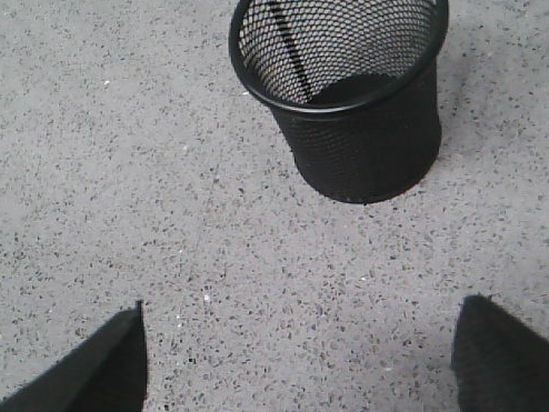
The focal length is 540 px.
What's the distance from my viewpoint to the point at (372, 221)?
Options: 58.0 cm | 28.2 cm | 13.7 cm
28.2 cm
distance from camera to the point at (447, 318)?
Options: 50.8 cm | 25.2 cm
25.2 cm
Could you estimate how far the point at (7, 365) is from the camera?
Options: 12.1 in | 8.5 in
12.1 in
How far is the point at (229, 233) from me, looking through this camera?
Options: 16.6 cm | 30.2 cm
30.2 cm
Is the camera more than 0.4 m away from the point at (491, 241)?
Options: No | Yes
No
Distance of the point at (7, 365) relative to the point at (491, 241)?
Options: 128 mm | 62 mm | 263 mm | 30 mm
263 mm
